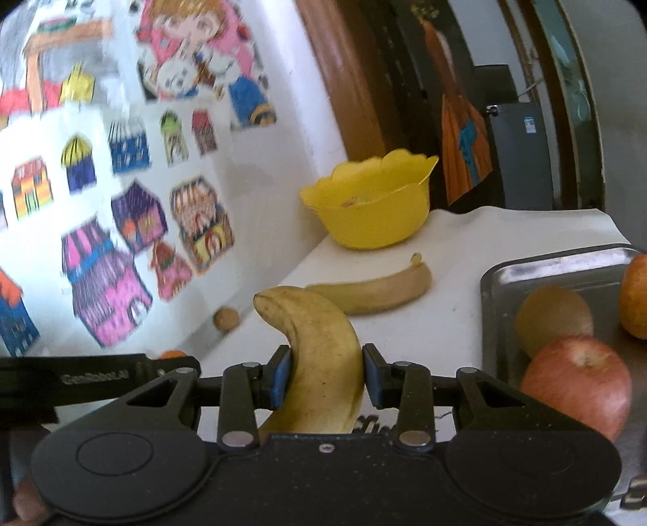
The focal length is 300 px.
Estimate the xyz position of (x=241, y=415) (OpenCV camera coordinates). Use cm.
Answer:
(-2.0, 3.2, 6.5)

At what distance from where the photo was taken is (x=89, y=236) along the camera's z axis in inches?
8.21

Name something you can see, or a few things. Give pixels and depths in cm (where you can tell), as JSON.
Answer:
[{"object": "small brown fruit", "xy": [225, 318], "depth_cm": 33.7}, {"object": "yellow banana", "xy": [323, 364], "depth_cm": 11.9}, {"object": "orange fruit", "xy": [637, 298]}, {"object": "metal tray", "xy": [565, 267], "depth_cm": 24.0}, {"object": "red apple", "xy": [578, 384]}, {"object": "yellow bowl", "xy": [372, 211], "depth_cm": 38.1}]

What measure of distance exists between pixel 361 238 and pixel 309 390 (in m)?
0.34

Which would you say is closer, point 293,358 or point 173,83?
point 293,358

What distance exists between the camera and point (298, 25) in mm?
434

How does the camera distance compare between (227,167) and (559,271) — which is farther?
(227,167)

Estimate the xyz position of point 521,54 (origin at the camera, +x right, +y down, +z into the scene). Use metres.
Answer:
(1.422, -1.649, 1.390)

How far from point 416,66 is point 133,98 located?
0.75m

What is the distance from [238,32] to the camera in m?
0.37

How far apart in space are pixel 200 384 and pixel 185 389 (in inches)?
0.41

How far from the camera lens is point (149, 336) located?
0.25 meters

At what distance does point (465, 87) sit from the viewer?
3.020 feet

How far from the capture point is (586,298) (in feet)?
0.65

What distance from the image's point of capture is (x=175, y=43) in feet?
0.89

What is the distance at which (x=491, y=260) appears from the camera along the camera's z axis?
32.5 cm

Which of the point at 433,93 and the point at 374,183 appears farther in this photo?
the point at 433,93

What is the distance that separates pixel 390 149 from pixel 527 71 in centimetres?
205.5
